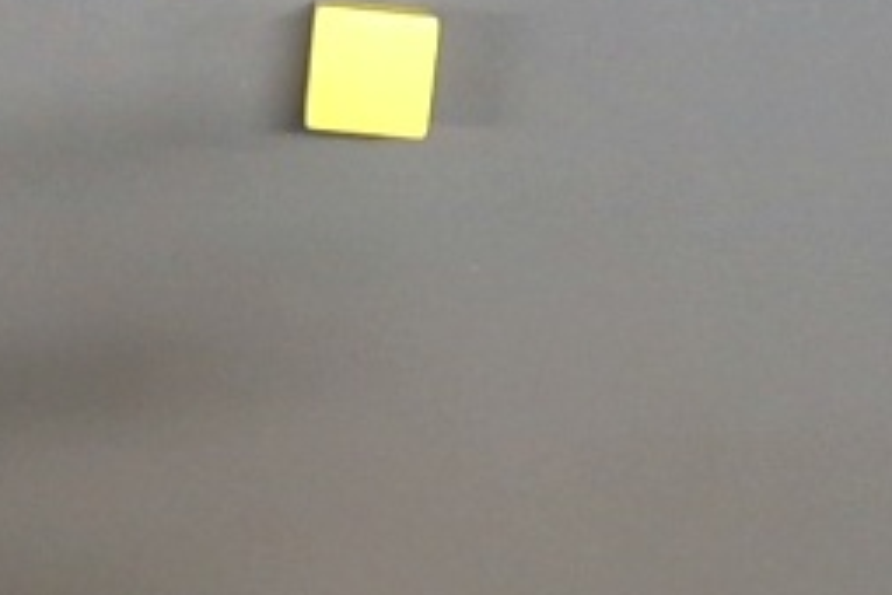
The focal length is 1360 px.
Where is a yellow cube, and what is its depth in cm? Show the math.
Position in the image: (369, 85)
Edges: (365, 136), (377, 3)
Size in pixels = sqrt((377 - 365)^2 + (136 - 3)^2) = 134 px
Real size: about 5.3 cm
Depth = focal length * real size / size in pixels = 1360 * 5.3 / 134 = 53.8 cm
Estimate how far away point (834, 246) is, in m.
0.606
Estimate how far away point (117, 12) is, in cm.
57.8
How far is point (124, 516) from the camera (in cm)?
63.3
